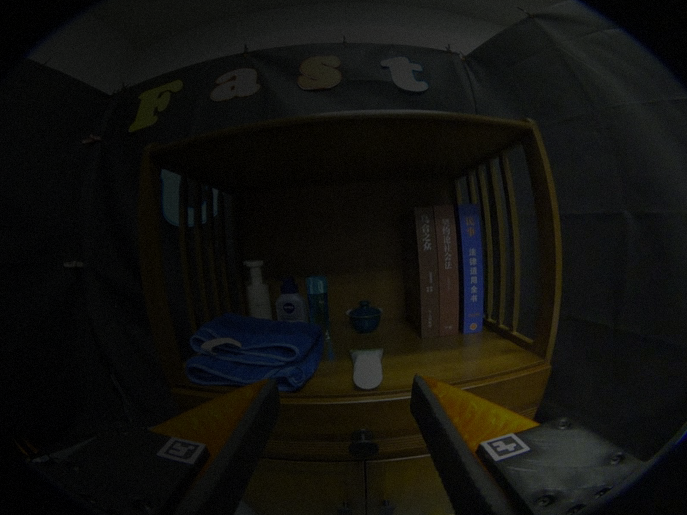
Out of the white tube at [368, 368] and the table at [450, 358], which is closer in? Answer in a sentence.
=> From the camera's viewpoint, the closer of the white tube at [368, 368] and the table at [450, 358] is the white tube.
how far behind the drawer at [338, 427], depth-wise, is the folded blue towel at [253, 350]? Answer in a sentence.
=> The folded blue towel at [253, 350] is farther from the camera than the drawer at [338, 427] by 5.5 cm.
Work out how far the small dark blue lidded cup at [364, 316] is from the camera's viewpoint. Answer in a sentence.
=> The distance between the lens and the small dark blue lidded cup at [364, 316] is 53.2 cm.
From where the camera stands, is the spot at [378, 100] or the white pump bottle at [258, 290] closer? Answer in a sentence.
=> Depth-wise, of the spot at [378, 100] and the white pump bottle at [258, 290], the nearer is the white pump bottle at [258, 290].
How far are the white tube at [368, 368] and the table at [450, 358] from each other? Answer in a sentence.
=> distance from the white tube at [368, 368] to the table at [450, 358] is roughly 14.4 cm
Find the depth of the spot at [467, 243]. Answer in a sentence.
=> The range from the camera to the spot at [467, 243] is 47.4 cm.
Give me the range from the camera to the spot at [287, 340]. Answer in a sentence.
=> The estimated depth of the spot at [287, 340] from the camera is 36.4 cm.
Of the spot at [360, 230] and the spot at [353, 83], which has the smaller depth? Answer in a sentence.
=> Checking the spot at [360, 230] against the spot at [353, 83], the one with less depth is the spot at [360, 230].
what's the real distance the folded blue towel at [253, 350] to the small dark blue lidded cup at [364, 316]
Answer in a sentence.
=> The segment joining the folded blue towel at [253, 350] and the small dark blue lidded cup at [364, 316] has a length of 24.6 cm.
